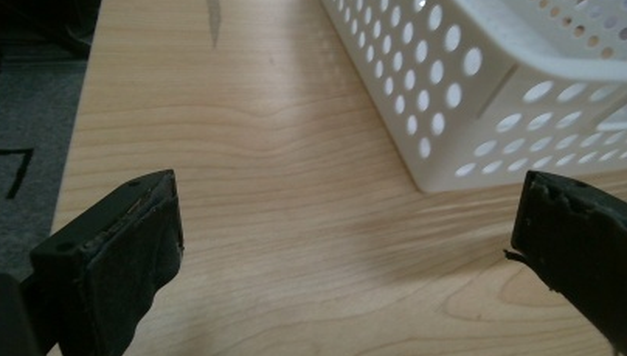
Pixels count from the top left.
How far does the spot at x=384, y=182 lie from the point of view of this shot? about 170 mm
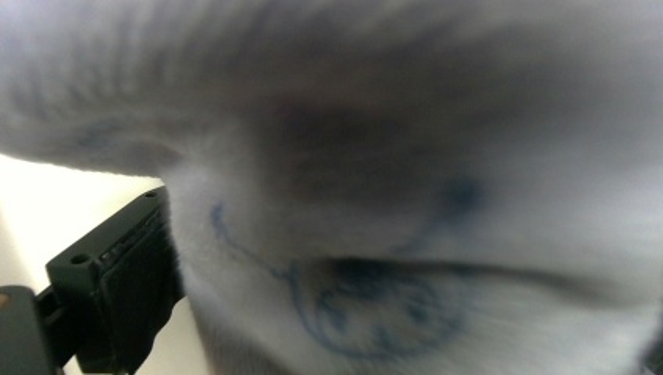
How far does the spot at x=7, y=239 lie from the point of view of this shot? about 98 mm
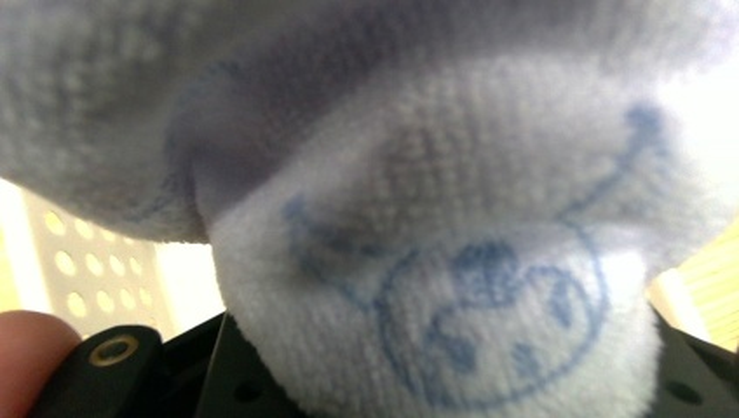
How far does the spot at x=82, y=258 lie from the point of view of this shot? about 138 mm
